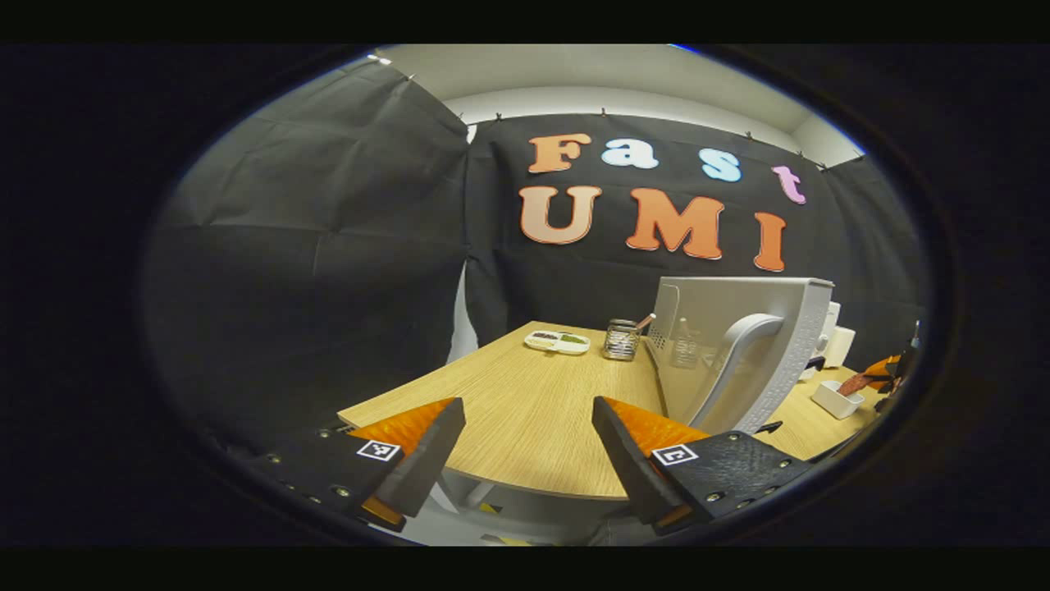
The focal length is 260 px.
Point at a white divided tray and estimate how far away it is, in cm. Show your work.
Pixel: (559, 339)
Endpoints: (525, 337), (589, 346)
Apparent size = sqrt((589 - 525)^2 + (346 - 337)^2) = 65 px
Real size ≈ 17.2 cm
Distance from the camera = focal length * real size / apparent size = 260 * 17.2 / 65 = 68.8 cm
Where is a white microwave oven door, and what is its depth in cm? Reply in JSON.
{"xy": [738, 360], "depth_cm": 17.3}
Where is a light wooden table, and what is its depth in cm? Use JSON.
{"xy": [532, 410], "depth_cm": 35.1}
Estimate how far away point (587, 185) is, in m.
0.925
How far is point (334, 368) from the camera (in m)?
0.620
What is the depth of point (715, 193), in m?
0.720
